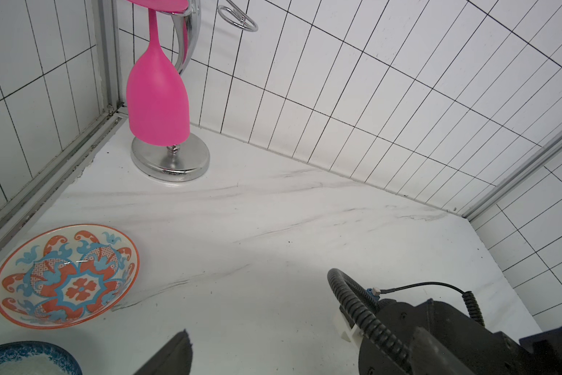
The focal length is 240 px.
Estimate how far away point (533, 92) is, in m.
0.62
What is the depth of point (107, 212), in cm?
38.4
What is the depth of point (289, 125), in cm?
64.2
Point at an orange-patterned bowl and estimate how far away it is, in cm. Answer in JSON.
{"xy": [69, 273], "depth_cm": 30.7}
